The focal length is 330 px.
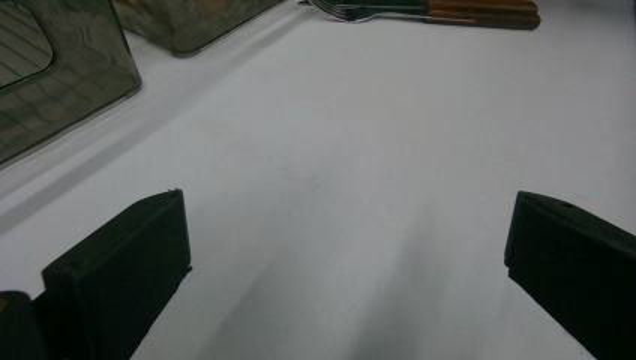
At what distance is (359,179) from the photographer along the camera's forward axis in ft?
0.53

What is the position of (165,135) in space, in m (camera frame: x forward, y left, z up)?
(0.165, 0.078, 0.023)

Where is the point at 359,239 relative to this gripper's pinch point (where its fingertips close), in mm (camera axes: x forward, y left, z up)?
(27, -8, -18)

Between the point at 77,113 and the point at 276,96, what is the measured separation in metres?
0.10

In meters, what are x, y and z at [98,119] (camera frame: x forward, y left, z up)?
(0.168, 0.114, 0.032)

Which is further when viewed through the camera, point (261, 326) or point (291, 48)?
point (291, 48)

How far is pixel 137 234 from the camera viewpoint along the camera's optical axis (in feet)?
0.20

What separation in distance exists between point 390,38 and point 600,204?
0.17m

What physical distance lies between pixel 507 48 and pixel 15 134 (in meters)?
0.32

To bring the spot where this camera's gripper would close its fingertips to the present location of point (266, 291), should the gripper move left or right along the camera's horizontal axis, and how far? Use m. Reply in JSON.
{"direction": "left", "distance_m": 0.029}

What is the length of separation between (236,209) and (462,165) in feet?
0.39

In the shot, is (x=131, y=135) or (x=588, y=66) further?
(x=588, y=66)

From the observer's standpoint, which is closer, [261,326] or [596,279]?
[596,279]

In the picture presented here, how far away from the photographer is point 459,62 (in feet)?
0.77

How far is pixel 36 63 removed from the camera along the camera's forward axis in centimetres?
13.5

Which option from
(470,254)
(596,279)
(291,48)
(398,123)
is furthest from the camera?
(291,48)

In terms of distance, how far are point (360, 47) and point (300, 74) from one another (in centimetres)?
5.7

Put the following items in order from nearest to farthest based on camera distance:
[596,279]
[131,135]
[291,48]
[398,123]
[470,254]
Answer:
[596,279] < [470,254] < [131,135] < [398,123] < [291,48]

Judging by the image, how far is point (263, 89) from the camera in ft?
0.64

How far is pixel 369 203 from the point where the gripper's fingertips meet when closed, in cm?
4.1

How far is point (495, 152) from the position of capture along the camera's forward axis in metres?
0.18

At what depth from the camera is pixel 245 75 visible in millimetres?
202

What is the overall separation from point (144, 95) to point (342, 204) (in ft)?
0.42

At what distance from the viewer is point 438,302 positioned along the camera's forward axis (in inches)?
4.99

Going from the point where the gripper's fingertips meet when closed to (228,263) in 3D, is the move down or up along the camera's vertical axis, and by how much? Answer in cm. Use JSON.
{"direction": "down", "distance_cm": 2.5}

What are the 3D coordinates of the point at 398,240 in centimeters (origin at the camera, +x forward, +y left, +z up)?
(14.1, -3.5, -2.6)

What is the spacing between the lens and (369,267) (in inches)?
5.23
